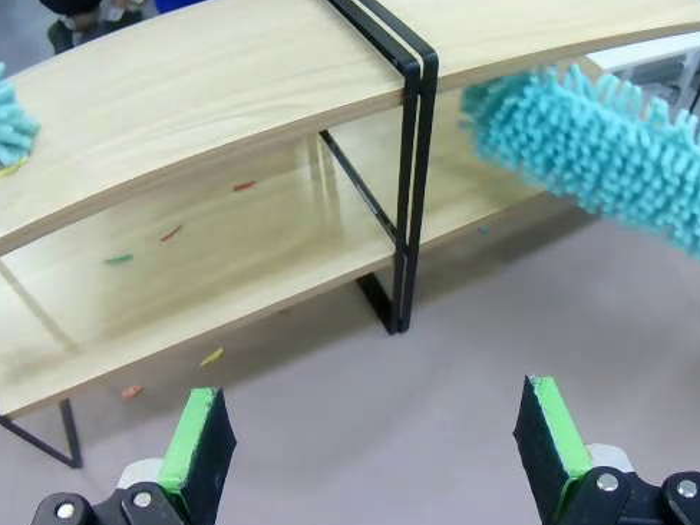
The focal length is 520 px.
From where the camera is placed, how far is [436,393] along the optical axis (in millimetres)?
553

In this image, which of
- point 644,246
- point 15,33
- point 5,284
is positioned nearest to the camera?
point 5,284

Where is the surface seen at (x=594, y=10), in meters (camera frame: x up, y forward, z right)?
(0.220, 0.384, 0.213)

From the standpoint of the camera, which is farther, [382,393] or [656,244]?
[656,244]

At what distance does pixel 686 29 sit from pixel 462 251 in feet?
1.255

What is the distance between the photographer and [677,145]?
12.93 inches

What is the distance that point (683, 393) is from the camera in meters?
0.533

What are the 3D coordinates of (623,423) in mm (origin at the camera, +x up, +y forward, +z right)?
(-186, 520, 311)

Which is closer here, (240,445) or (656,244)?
(240,445)

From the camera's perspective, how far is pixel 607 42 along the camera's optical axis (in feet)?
1.189

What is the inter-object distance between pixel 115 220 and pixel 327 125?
0.968 feet

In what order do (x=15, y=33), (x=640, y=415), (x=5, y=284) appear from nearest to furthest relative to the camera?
(x=5, y=284)
(x=640, y=415)
(x=15, y=33)

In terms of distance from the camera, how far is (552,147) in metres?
0.376

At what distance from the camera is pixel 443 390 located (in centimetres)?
55.6

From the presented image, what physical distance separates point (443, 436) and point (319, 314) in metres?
0.203

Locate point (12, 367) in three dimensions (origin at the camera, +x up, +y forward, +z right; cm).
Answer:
(-9.7, 40.2, -31.1)

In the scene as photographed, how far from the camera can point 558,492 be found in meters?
0.098

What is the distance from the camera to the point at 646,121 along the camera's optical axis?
1.126 feet

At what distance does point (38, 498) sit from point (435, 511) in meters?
0.446

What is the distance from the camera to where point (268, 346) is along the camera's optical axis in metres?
0.591

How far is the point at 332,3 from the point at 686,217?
32.3 cm

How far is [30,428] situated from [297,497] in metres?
0.335

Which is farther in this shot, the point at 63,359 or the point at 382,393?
the point at 382,393
